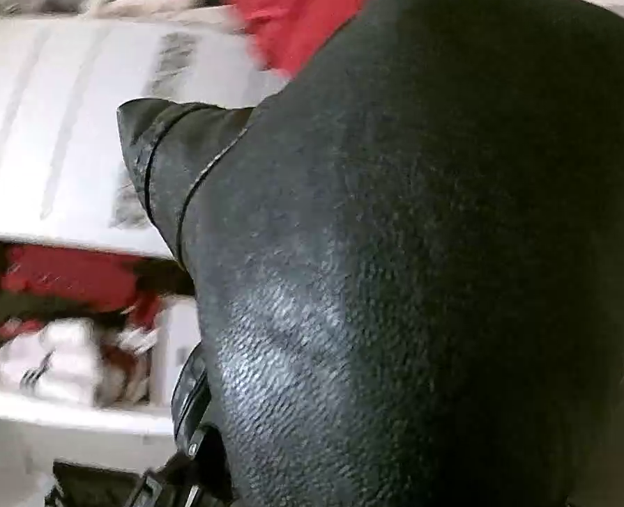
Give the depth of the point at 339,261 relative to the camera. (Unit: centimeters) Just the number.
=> 6.2
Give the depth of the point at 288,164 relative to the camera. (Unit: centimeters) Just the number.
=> 7.2
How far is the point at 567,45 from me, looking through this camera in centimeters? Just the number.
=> 5.9
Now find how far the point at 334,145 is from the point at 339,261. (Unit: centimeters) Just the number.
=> 1.9
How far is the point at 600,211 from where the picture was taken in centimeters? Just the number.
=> 5.7
